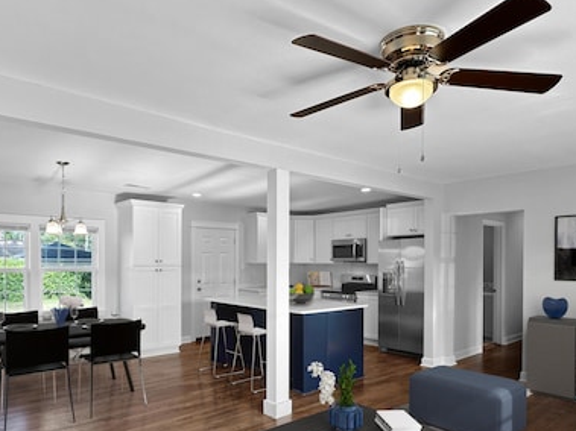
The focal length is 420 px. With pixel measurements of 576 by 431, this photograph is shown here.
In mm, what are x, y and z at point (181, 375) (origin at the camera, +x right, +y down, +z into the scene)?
(-1332, 2006, 5005)

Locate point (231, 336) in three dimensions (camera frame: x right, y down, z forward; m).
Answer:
(-0.77, 1.64, 5.49)

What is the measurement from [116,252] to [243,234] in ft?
8.16

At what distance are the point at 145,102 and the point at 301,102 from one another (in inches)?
41.6

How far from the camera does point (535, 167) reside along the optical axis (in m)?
5.10

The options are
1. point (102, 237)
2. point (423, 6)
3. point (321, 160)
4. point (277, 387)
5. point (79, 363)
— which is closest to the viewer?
point (423, 6)

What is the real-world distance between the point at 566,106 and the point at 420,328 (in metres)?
3.79

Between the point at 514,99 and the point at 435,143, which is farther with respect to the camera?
the point at 435,143

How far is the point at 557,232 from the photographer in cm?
497

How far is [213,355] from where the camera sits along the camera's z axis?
18.5ft

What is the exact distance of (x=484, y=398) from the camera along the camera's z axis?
3074mm

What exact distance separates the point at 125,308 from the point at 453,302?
4.86m

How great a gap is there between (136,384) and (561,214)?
5210mm

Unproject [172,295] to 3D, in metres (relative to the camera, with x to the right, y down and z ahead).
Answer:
(-1.86, 1.30, 6.60)

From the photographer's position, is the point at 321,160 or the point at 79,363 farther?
the point at 79,363

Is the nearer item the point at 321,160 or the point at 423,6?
the point at 423,6

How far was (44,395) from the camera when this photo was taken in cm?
419

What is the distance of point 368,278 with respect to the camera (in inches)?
305

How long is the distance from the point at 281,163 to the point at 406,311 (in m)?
3.52

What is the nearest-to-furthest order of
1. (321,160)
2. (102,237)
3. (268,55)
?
(268,55)
(321,160)
(102,237)

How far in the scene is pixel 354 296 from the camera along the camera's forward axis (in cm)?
734

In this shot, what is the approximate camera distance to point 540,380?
4504 mm

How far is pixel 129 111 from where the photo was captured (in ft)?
9.91
